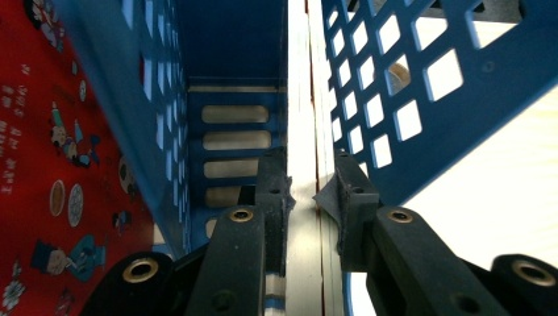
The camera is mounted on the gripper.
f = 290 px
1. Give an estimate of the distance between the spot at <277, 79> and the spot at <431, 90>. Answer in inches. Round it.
7 inches.
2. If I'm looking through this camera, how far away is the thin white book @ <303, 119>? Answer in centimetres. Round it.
10 centimetres.
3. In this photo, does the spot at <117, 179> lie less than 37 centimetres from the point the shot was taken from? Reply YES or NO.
YES.
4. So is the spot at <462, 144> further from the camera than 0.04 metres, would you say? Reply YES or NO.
YES.
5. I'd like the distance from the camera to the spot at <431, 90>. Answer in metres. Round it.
0.09 metres.
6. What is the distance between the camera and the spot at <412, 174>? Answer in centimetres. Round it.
10 centimetres.
